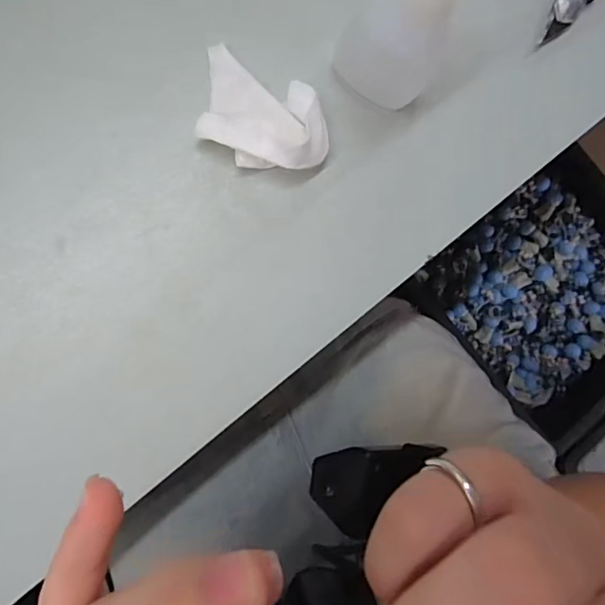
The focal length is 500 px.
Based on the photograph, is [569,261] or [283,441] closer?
[283,441]

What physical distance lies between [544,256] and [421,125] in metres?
0.853

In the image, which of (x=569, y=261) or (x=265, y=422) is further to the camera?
(x=569, y=261)

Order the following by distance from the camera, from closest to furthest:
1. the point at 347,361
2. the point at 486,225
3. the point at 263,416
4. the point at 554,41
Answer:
the point at 554,41 → the point at 263,416 → the point at 347,361 → the point at 486,225

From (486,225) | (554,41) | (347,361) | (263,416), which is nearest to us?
(554,41)

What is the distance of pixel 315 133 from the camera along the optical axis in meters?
0.170

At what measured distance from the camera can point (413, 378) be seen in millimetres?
384

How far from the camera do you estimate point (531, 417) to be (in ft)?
3.116

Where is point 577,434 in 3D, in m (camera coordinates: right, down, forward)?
(0.492, 0.226, 0.964)

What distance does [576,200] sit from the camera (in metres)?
0.926

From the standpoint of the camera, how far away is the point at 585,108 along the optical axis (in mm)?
199

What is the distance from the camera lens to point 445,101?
191 mm

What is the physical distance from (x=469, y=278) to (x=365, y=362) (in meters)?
0.597

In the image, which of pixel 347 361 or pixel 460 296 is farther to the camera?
pixel 460 296

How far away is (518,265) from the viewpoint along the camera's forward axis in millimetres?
921

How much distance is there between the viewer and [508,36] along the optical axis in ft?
0.626

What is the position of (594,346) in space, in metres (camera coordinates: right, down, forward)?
(0.530, 0.070, 0.963)

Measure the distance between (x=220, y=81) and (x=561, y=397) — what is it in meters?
0.960

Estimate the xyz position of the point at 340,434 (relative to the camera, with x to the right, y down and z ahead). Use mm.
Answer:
(26, 89, 365)

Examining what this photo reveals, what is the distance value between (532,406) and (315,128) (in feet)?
2.992

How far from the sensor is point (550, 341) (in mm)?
958

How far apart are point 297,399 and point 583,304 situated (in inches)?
32.29

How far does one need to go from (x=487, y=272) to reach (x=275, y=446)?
69.5 cm
